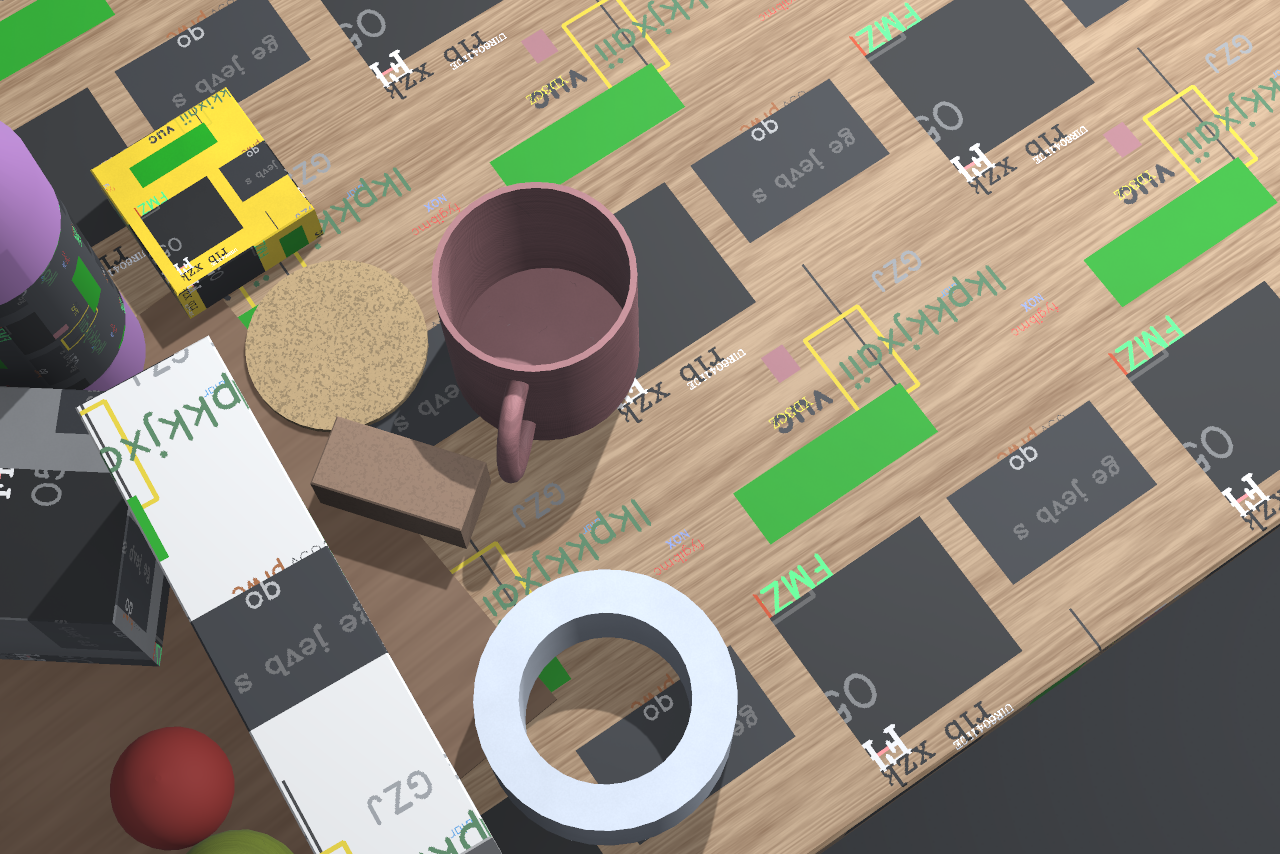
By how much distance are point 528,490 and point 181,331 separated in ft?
0.62

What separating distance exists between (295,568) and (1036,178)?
17.82 inches

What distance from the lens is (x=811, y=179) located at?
102.9 cm

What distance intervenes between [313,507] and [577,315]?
0.519 feet

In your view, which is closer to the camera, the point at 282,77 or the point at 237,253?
the point at 237,253

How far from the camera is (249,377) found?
99.6 centimetres

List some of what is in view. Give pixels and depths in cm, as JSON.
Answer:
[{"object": "coaster", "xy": [336, 345], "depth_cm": 99.7}, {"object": "box", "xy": [208, 202], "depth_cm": 99.2}]

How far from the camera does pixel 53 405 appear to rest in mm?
902

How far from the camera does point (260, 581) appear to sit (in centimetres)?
77.4

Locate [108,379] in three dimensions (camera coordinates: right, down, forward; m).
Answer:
(-0.250, -0.022, 0.963)

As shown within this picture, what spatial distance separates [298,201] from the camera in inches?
39.06

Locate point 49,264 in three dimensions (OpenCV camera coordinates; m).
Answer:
(-0.246, -0.068, 0.854)

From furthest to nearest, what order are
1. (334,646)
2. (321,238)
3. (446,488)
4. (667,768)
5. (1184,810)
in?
(1184,810) > (321,238) > (446,488) > (667,768) > (334,646)

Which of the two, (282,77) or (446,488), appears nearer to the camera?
(446,488)

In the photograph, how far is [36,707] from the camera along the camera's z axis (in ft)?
3.10

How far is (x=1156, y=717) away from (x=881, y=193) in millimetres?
975

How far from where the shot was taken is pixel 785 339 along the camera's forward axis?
1002 mm

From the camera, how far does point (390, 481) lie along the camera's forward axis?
3.097 feet
